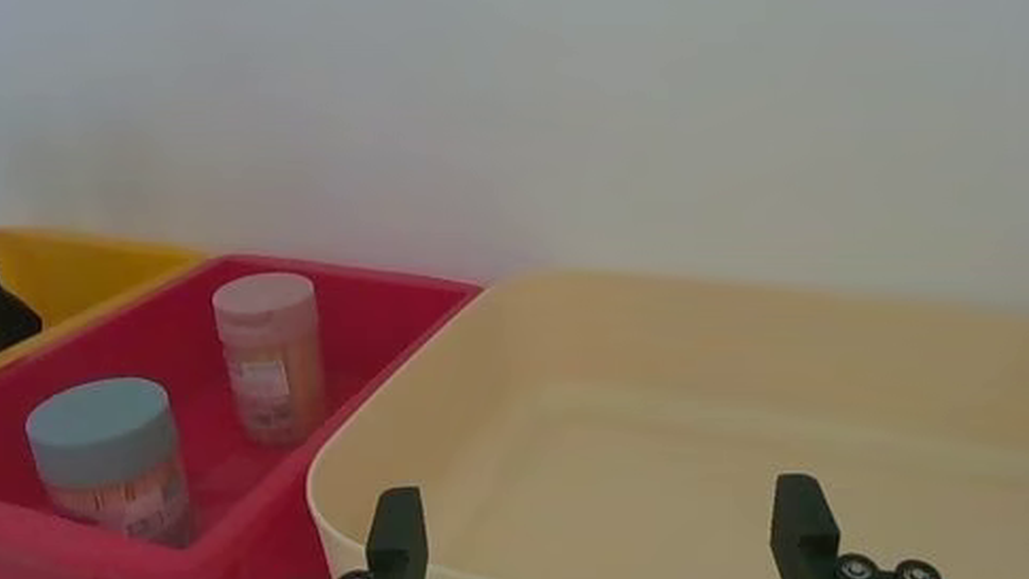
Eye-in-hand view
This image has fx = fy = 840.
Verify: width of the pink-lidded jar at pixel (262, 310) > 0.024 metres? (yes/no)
Yes
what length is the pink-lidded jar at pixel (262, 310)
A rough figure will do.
0.09 metres
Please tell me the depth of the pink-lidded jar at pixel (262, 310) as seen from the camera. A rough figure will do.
0.40 metres
